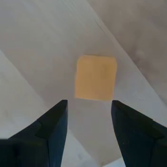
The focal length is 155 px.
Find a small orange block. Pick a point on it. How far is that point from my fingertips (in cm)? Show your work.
Where the fingertips would meet: at (89, 106), depth ≈ 10.9 cm
Small orange block: at (96, 77), depth ≈ 11.8 cm
Ahead = object depth − fingertip depth = 11.8 − 10.9 = 0.9 cm
Right of the fingertips ≈ 0.6 cm
Down from the fingertips ≈ -2.1 cm
Total distance = √(ahead² + right² + down²) = √(0.9² + 0.6² + (-2.1)²) = 2.4 cm
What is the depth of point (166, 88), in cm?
14.1
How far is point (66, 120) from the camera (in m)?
0.089
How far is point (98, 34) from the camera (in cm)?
13.7
